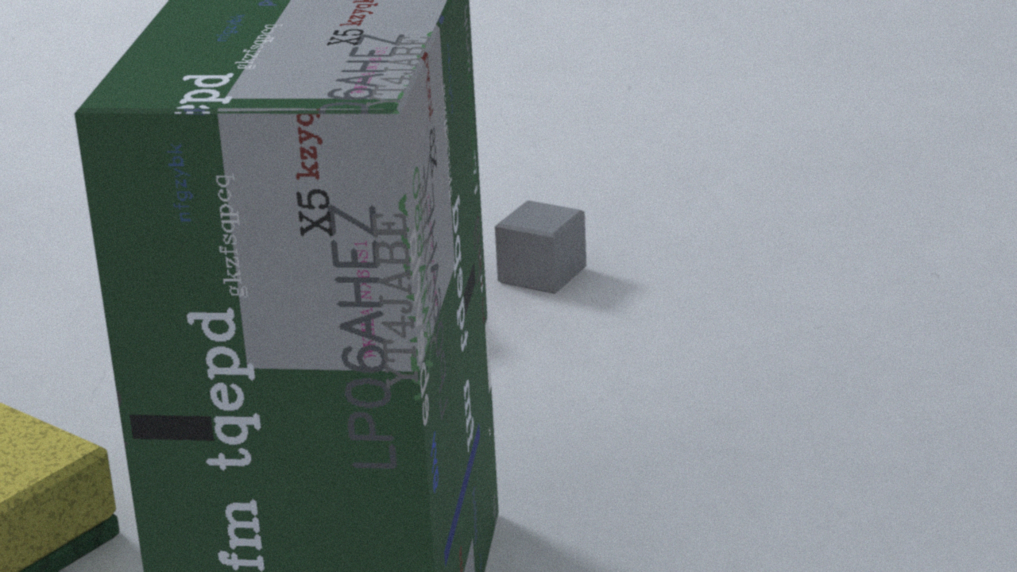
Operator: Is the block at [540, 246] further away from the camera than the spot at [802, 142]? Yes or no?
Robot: no
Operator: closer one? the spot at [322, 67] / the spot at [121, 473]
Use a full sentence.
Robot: Between the spot at [322, 67] and the spot at [121, 473], the one closer to the camera is the spot at [322, 67].
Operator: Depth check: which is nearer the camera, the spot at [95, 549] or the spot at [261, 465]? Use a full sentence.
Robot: In the depth comparison of the spot at [95, 549] and the spot at [261, 465], the closer one is the spot at [261, 465].
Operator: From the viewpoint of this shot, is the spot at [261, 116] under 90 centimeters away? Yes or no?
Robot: yes
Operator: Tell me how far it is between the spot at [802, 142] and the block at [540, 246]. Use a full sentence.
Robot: Going straight from the spot at [802, 142] to the block at [540, 246] covers 15.5 centimeters.
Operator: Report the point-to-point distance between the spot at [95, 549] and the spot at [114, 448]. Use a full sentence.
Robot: The direct distance between the spot at [95, 549] and the spot at [114, 448] works out to 5.3 centimeters.
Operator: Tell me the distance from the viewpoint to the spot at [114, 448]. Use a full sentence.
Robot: Seen from the camera, the spot at [114, 448] lies at a depth of 59.4 centimeters.
